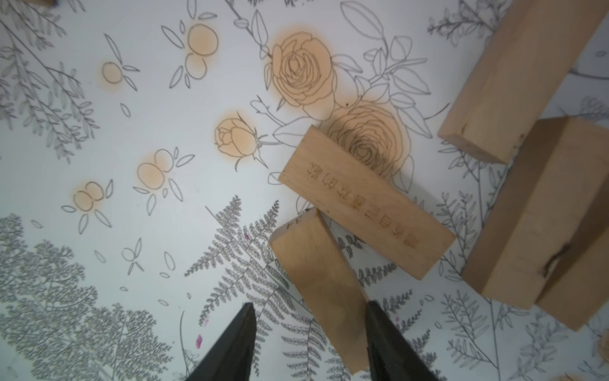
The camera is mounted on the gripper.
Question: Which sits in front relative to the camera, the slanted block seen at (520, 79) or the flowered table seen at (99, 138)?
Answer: The slanted block.

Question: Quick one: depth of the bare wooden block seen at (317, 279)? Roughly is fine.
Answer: Around 10 centimetres.

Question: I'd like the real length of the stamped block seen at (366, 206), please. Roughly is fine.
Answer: Around 8 centimetres.

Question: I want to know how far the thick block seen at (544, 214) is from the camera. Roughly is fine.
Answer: Around 9 centimetres.

